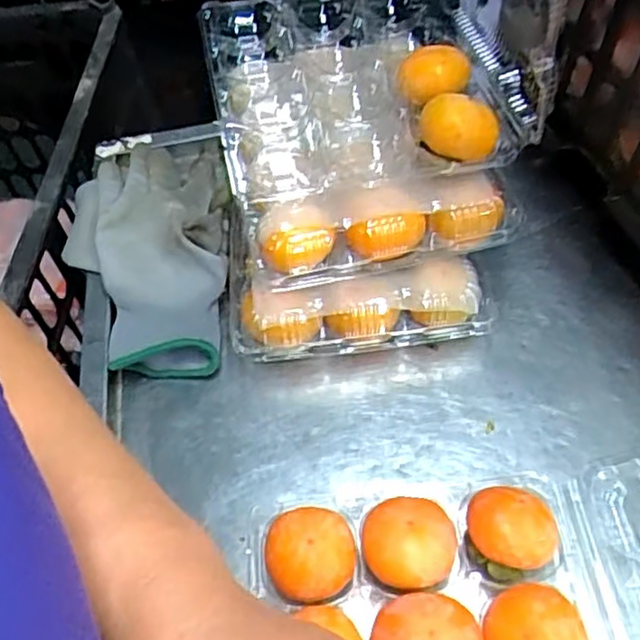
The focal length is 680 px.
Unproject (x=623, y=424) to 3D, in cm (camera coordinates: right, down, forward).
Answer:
(18.7, 6.5, 41.9)

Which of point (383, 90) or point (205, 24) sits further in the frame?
point (205, 24)

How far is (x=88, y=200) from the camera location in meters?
0.54

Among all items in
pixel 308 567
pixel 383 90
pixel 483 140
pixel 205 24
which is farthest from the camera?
pixel 205 24

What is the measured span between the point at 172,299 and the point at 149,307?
17mm

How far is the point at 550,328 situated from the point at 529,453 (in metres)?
0.10

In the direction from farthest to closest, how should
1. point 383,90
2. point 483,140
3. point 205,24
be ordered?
point 205,24
point 383,90
point 483,140

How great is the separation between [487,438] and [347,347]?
0.10m

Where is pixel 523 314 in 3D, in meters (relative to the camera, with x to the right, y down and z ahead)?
(0.141, -0.004, 0.470)

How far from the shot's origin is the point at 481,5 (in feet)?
1.61

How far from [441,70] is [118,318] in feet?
0.90

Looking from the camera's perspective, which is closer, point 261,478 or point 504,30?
point 261,478

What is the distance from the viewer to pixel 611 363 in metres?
0.45

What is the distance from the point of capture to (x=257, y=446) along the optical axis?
0.43 m

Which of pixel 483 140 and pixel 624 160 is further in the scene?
pixel 624 160

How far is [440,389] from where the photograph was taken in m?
0.45

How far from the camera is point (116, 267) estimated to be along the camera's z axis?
19.06 inches

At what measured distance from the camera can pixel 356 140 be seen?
1.430ft

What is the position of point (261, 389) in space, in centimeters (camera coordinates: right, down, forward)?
(-3.9, 4.7, 45.9)

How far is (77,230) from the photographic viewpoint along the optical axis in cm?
54.5

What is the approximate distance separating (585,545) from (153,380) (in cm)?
28.6

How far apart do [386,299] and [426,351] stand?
54 mm

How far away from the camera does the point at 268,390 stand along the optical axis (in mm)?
461
